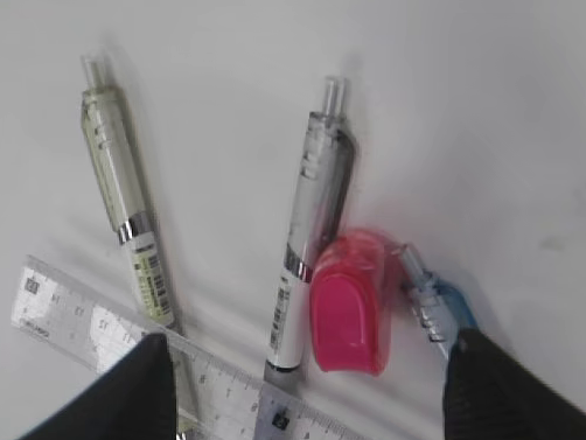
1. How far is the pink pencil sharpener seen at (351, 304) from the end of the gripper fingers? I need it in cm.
The fingertips are 3.1 cm from the pink pencil sharpener seen at (351, 304).
